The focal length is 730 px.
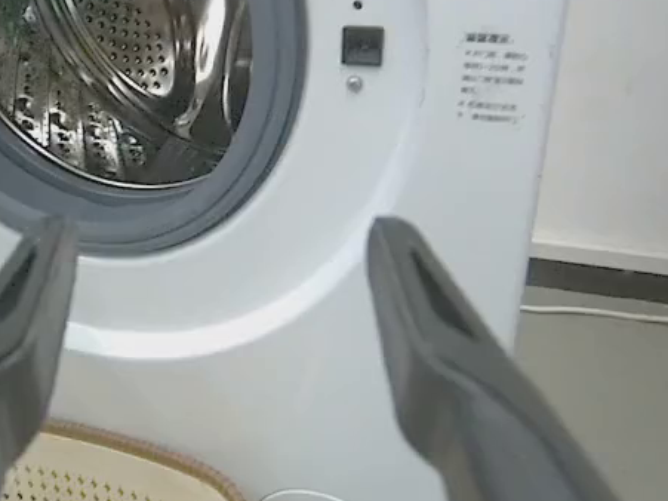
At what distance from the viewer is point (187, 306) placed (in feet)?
1.716

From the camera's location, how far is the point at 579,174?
96.5 cm

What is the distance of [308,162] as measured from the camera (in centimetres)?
44.7

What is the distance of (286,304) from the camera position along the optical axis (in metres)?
0.492

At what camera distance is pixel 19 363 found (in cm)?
8.4

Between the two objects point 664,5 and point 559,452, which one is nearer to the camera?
point 559,452

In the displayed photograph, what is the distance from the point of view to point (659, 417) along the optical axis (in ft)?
2.824

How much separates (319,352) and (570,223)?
1.978 ft

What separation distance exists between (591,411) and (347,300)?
1.651ft

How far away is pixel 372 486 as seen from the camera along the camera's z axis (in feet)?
1.801

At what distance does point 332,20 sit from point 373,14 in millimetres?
23

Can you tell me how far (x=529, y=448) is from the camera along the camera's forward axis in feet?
0.259

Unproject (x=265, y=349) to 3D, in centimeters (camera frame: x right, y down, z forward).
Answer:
(-4.8, 6.7, 50.5)

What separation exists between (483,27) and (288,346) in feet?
0.793

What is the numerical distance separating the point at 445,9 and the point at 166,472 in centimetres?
40.6

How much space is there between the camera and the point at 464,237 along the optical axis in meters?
0.425

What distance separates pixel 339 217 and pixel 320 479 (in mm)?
215

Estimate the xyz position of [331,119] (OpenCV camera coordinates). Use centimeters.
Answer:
(-0.3, -7.7, 42.9)

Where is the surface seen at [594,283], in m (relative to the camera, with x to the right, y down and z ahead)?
(0.335, 0.040, 1.035)
